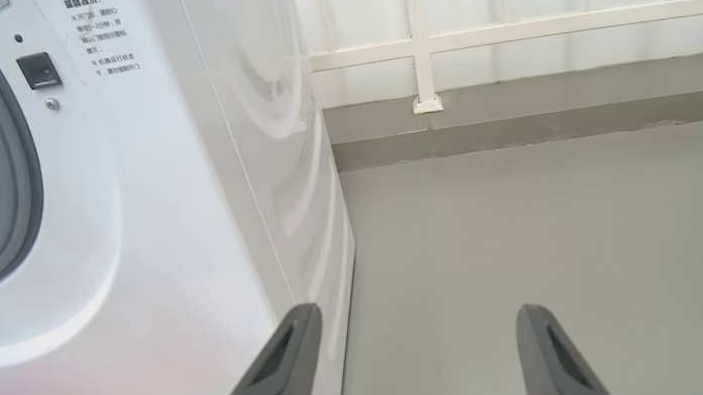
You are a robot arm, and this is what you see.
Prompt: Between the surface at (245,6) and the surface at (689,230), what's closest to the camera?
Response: The surface at (245,6)

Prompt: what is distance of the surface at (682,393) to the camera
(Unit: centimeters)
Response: 54.1 cm

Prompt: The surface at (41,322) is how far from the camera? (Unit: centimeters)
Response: 49.9 cm

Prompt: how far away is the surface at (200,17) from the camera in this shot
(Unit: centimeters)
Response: 40.9 cm

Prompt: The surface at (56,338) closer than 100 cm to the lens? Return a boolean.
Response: True

